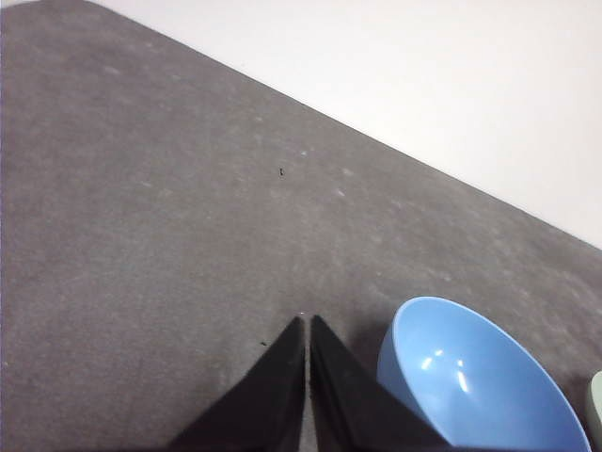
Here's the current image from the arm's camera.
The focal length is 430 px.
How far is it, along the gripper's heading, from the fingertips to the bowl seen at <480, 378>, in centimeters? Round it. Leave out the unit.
15

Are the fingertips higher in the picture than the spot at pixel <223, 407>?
yes

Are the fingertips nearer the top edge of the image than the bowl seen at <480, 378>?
yes

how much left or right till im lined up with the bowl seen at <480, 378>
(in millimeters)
122 right

